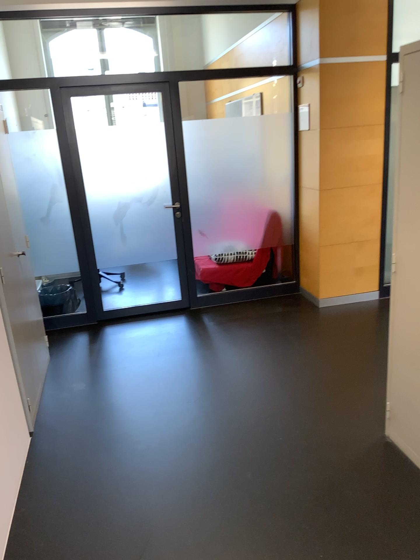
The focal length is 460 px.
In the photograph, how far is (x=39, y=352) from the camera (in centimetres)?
322

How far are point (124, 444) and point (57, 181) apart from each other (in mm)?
2401

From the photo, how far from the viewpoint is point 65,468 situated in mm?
2389

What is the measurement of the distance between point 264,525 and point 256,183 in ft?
10.2

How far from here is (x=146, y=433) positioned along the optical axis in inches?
104

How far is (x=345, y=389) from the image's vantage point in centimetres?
294

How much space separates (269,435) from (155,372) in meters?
1.08

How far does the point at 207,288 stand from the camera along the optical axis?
4641 mm

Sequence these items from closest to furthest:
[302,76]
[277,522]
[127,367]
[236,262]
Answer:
[277,522]
[127,367]
[302,76]
[236,262]

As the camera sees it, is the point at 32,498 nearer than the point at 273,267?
Yes

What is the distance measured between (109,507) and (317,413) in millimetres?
1261

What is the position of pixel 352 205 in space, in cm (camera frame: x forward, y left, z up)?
(414, -127, 61)

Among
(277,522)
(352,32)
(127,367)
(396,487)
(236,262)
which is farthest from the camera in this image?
(236,262)

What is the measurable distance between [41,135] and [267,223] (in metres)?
2.17

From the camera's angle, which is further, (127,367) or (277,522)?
(127,367)

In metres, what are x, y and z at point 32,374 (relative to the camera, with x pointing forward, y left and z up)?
(2.98, 1.13, -0.64)

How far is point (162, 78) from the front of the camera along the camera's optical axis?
12.9 ft

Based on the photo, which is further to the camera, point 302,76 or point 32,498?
point 302,76

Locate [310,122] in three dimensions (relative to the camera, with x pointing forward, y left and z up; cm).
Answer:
(386, -84, 126)

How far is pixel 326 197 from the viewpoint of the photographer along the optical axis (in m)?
4.04

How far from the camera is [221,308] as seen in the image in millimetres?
4449

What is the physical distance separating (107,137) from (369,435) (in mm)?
3087

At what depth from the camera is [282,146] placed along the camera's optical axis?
4.36m
